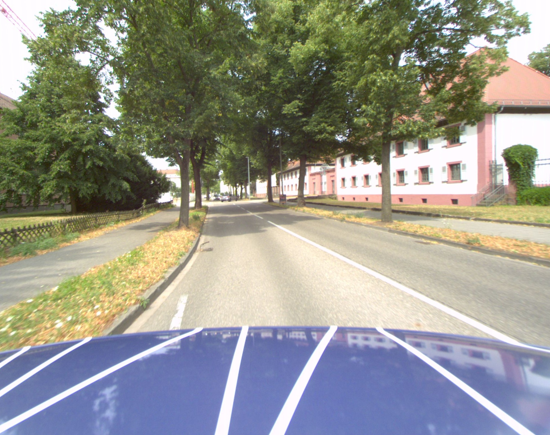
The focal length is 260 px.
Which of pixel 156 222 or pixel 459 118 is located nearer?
pixel 459 118

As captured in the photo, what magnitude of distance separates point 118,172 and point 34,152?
5.32 metres

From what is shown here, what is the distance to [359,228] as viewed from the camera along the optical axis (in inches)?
483

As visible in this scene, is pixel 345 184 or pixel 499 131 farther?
pixel 345 184

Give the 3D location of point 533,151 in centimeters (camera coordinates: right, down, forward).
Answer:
(1620, -429, 1833)

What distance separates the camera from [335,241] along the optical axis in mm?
9762

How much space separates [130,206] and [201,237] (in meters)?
14.8

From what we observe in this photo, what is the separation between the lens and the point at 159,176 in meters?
28.2

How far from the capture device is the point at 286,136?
28404 millimetres

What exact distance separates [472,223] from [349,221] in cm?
485

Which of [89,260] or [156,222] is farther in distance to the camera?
[156,222]

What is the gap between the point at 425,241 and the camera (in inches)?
351

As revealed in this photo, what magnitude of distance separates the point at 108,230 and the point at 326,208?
757 inches

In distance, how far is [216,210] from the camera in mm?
24903

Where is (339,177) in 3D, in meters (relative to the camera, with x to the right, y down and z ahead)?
(9.80, -6.40, 42.01)

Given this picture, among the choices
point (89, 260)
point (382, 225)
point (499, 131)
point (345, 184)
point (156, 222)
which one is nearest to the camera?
point (89, 260)

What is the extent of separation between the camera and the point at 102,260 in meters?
6.43

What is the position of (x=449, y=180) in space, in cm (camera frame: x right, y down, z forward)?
(1438, -323, 2364)

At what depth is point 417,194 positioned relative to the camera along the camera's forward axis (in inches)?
1066

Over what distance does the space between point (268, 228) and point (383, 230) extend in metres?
5.08

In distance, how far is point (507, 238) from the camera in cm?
921

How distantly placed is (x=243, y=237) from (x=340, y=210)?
13971 millimetres

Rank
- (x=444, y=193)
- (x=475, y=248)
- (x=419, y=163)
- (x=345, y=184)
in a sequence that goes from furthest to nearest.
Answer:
(x=345, y=184)
(x=419, y=163)
(x=444, y=193)
(x=475, y=248)
